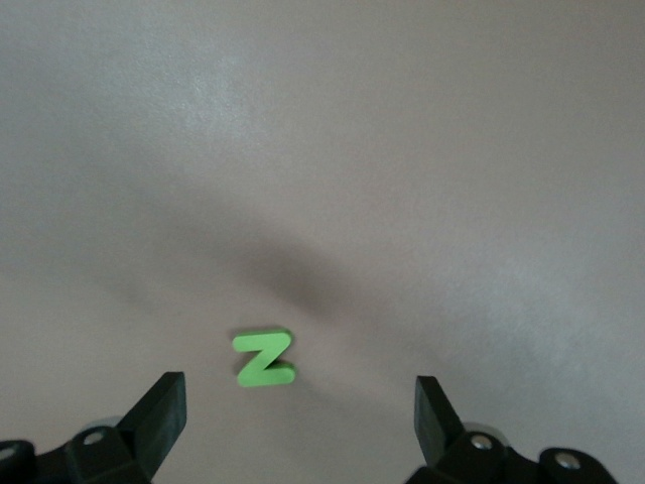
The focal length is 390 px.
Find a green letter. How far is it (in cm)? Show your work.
Location: (260, 372)
Edges: (261, 331), (267, 384)
Size in the image = √((267 - 261)² + (384 - 331)²) = 53 px
Real size ≈ 3.1 cm
Depth = focal length · real size / size in the image = 390 · 3.1 / 53 = 22.8 cm
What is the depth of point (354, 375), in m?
0.224
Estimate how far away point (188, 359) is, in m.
0.224
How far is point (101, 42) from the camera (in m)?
0.204
